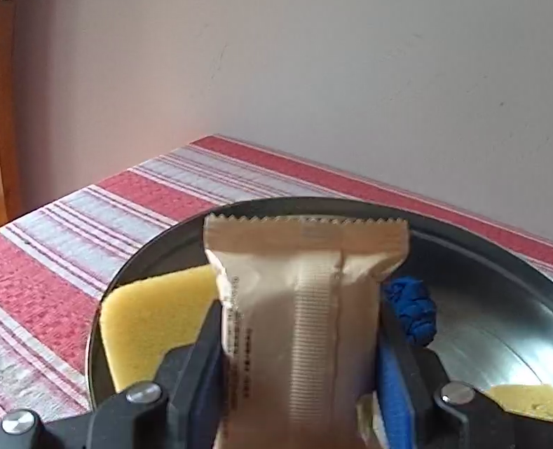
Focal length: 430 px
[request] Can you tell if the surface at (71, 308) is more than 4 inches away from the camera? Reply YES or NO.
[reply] YES
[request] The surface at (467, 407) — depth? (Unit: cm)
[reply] 7
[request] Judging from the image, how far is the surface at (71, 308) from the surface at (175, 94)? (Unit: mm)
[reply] 423
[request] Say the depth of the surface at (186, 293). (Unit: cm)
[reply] 14
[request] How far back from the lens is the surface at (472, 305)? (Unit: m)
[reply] 0.27
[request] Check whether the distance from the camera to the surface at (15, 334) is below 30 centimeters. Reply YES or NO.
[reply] YES
